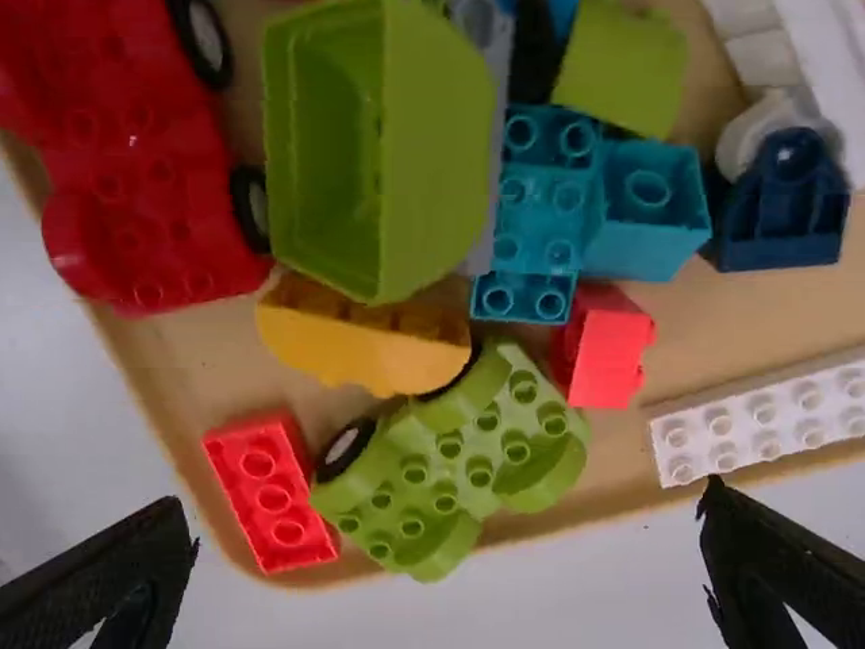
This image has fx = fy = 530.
As the camera sees it, on which side, right or left, is the red brick at (270,492) free to be touched without a sideways swipe also catching the navy block at (784,204)?
Left
After rotating the frame by 180°, which direction from the orange block at (358,346), left or right, would you look to find the navy block at (784,204)?
Left
If a cursor moved straight across the picture from left to right, would it pass the big green block at (433,150) before the red brick at (270,492)?
No
Would the white plate at (762,413) sit on the left once the photo is rotated through 180 degrees?
Yes
In a 1x2 grid whose cells are indexed by increasing x, which cell contains the white plate at (762,413), column 0 or column 1?
Column 1
